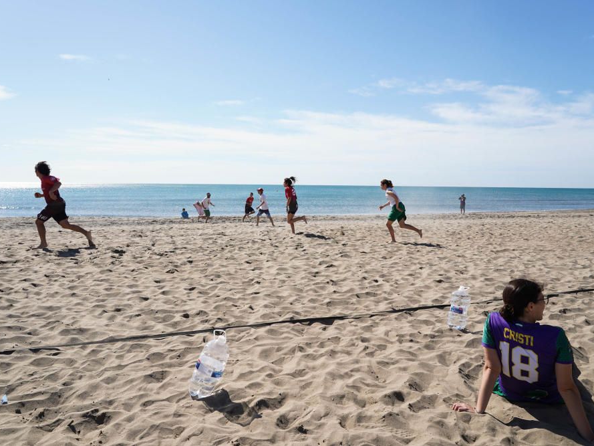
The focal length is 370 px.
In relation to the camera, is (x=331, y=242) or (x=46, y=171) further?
(x=331, y=242)

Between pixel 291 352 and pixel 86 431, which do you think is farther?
pixel 291 352

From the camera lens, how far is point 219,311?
5.06 meters

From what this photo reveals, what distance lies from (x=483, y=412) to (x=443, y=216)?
81.7ft

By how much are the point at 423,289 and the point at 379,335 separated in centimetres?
203

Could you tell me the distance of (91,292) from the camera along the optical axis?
19.0 feet

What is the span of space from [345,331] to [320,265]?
327 cm

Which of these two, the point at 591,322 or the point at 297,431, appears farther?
the point at 591,322

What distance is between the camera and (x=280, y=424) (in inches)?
110

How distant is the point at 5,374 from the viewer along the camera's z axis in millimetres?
3441

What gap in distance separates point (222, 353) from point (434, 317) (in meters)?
2.90

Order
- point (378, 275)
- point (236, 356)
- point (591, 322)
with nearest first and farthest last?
1. point (236, 356)
2. point (591, 322)
3. point (378, 275)

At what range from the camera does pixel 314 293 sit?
587 cm

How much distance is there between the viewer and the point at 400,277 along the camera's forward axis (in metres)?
6.78

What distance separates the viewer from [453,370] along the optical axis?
11.7 feet

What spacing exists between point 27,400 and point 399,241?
9.59 m

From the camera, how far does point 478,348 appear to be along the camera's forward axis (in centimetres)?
409

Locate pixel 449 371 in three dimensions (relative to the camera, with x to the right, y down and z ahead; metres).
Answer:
(1.45, 1.41, 3.55)

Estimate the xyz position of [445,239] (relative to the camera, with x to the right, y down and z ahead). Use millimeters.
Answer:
(4551, 519, 11461)

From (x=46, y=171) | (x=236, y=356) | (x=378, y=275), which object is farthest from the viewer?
(x=46, y=171)

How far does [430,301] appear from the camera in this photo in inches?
216

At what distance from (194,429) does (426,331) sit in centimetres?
290

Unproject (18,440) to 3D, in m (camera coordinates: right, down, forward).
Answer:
(-1.95, 1.53, 2.57)
